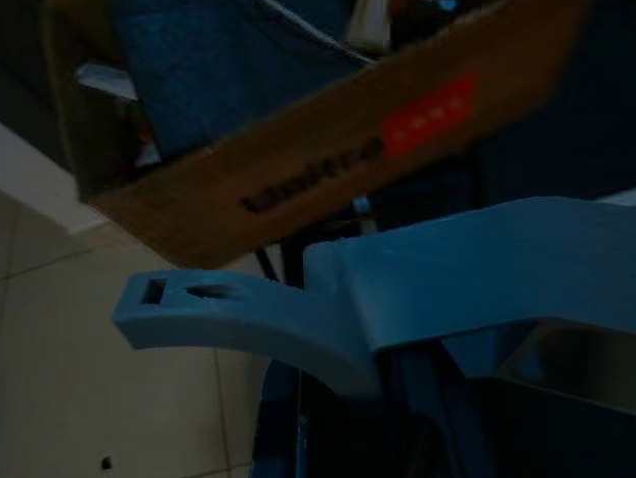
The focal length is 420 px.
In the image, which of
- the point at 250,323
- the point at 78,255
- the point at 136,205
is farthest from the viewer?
the point at 78,255

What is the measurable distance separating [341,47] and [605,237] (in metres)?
0.32

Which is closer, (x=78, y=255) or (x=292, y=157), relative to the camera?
(x=292, y=157)

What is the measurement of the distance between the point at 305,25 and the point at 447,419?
1.163 ft

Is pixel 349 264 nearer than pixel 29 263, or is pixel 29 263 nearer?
pixel 349 264

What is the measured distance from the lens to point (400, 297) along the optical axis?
0.07 meters

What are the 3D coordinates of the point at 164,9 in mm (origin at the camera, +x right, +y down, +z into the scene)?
(-122, -183, 330)

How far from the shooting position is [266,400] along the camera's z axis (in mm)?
75

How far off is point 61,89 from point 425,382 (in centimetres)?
40.5

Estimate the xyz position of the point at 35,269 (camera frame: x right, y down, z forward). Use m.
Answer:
(-0.704, 0.075, 1.042)

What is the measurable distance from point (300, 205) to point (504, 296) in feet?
1.08

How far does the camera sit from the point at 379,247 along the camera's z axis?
83 millimetres

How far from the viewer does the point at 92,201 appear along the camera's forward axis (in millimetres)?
284

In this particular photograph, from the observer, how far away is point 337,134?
33.4 centimetres

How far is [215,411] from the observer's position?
81.0 cm

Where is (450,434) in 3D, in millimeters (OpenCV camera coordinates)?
(20, 29, 63)

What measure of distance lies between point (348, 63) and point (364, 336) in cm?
32.6

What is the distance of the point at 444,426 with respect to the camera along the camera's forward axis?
6.3 cm

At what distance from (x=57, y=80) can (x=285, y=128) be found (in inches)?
8.59

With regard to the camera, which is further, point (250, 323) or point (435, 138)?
point (435, 138)

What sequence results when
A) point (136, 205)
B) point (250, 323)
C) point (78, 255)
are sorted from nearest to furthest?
point (250, 323)
point (136, 205)
point (78, 255)

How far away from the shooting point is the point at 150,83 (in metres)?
0.31

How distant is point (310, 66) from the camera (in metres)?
0.34
